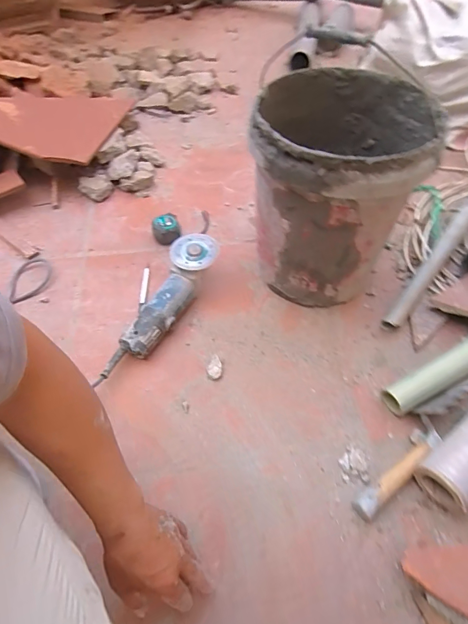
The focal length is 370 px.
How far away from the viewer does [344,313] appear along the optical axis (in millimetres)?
773

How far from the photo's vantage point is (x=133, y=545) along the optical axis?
39.1cm

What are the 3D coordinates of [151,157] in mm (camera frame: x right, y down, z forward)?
(-240, -446, 1076)

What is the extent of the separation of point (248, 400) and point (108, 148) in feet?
2.610

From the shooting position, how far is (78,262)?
33.50 inches

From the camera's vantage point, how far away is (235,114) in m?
1.284

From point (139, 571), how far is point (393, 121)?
0.790 m

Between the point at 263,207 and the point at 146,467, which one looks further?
the point at 263,207

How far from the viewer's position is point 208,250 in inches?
29.82

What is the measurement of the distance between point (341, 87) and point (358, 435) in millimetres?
628

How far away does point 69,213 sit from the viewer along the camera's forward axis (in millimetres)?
967

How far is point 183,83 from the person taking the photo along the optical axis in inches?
51.21

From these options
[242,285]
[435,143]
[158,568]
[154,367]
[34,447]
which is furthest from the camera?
[242,285]

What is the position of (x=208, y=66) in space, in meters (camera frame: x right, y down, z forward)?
(-0.110, -1.081, 1.636)

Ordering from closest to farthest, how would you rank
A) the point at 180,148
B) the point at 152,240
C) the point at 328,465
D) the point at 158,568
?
the point at 158,568 < the point at 328,465 < the point at 152,240 < the point at 180,148

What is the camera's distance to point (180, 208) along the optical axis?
96.3 centimetres

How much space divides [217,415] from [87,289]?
40.2 centimetres

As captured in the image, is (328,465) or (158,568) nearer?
(158,568)

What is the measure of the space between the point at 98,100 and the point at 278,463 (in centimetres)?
113.9

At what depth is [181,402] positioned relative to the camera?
647 mm

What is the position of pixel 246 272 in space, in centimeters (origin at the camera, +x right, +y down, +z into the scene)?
(2.9, -9.2, 86.1)

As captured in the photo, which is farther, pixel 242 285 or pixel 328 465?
pixel 242 285

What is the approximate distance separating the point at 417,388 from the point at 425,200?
640 millimetres
